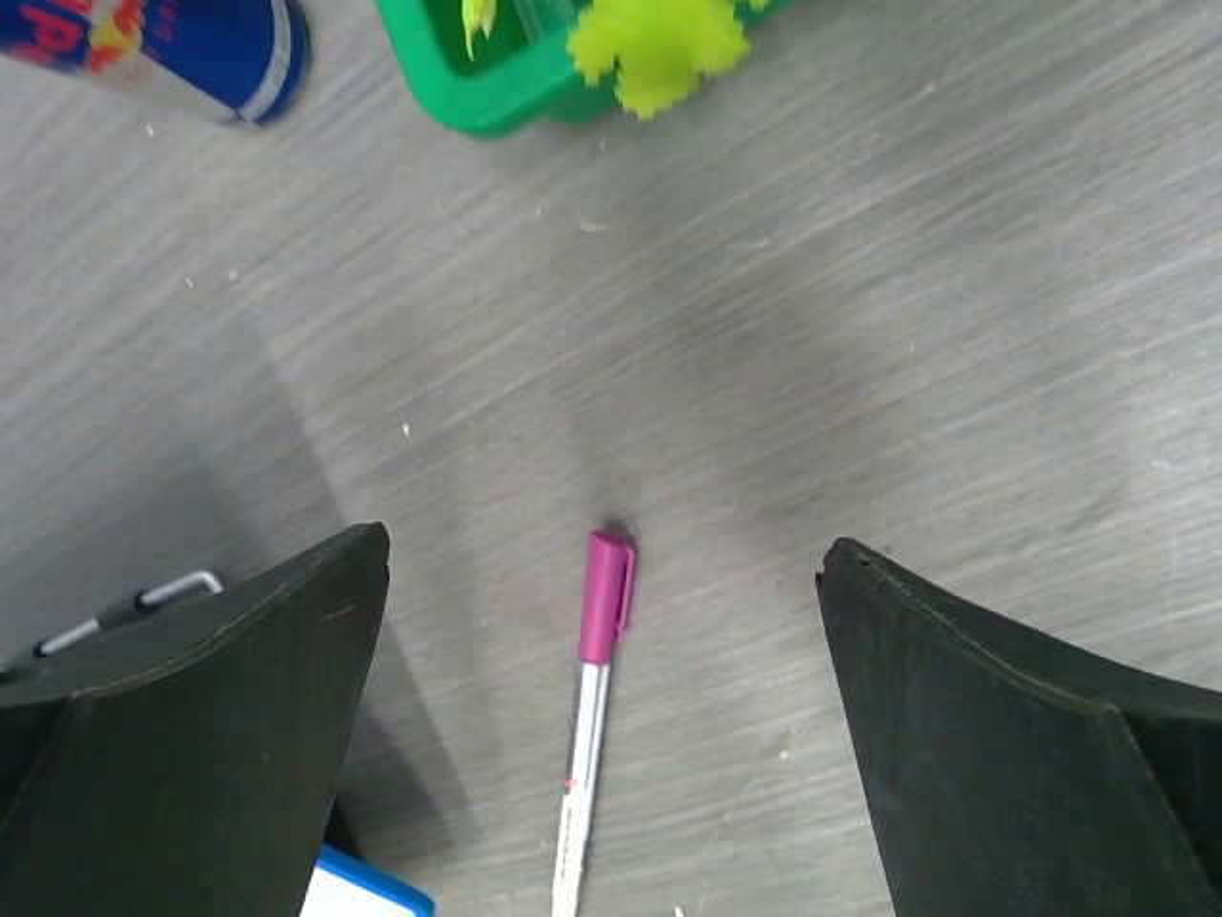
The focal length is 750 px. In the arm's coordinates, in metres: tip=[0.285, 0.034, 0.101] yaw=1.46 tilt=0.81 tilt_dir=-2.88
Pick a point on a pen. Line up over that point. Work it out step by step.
Pen: pixel (613, 554)
Spot straight below the gripper: (706, 481)
Gap right in the picture ≈ -0.027 m
Gap up in the picture ≈ -0.023 m
Picture right, in the arm's axes = (cos(yaw), sin(yaw)) = (cos(1.46), sin(1.46)) = (0.111, 0.994)
Picture up, in the arm's axes = (-sin(yaw), cos(yaw)) = (-0.994, 0.111)
Move = gap right * picture right + gap up * picture up = -0.027 * (0.111, 0.994) + (-0.023) * (-0.994, 0.111) = (0.020, -0.029) m
New position = tip + move = (0.285, 0.034) + (0.020, -0.029) = (0.305, 0.005) m
Length of the move = sqrt(0.020^2 + (-0.029)^2) = 0.035 m
Lined up already (within 0.02 m)? 0.035 >= 0.02, so no
